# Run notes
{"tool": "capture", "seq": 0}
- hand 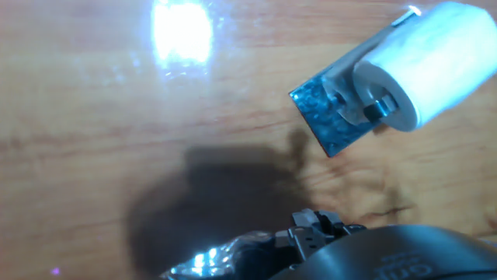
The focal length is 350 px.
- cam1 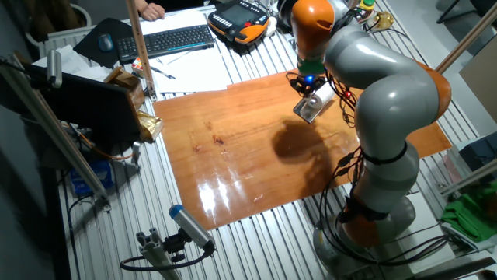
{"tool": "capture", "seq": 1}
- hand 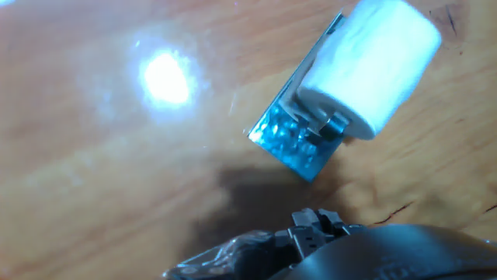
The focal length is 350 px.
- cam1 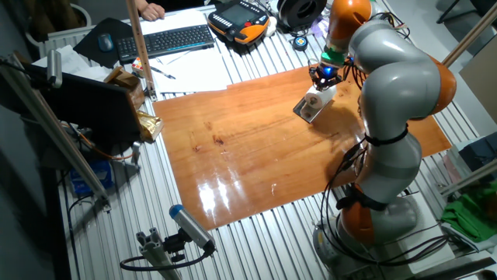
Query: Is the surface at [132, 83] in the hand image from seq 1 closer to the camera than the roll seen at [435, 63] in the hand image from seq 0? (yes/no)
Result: no
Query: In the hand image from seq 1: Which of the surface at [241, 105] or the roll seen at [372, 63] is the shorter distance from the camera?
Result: the roll seen at [372, 63]
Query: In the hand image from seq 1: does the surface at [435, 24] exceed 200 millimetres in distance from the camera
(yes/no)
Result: yes
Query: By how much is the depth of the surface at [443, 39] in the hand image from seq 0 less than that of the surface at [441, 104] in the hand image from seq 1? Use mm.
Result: 125 millimetres
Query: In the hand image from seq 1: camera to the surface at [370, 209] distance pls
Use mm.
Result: about 439 millimetres
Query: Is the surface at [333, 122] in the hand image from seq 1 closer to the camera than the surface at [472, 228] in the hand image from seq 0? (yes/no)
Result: yes
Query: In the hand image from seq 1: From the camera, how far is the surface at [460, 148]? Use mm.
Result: about 458 millimetres
